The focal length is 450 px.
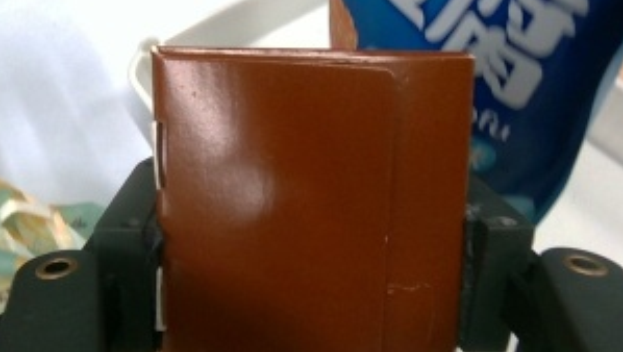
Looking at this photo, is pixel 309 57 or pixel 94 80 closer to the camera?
pixel 309 57

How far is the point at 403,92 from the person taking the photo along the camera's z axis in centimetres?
7.6

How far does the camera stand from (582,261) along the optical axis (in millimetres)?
73

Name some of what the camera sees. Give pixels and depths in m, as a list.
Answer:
- brown box (311, 225): 0.078 m

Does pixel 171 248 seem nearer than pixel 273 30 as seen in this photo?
Yes

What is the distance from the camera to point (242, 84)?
0.241ft

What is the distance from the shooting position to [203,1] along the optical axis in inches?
13.96

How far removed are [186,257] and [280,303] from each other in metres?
0.018

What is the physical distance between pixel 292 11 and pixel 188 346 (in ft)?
0.944

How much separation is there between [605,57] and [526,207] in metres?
0.051

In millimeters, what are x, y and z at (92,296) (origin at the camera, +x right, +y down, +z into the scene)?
(-30, 17, 60)

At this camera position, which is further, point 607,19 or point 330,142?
point 607,19

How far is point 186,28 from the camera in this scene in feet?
0.923

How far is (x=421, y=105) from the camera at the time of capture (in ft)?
0.252

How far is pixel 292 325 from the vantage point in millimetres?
81

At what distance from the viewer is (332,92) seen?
75 mm

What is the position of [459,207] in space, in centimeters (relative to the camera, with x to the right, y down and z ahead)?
(2.5, 0.5, 8.0)
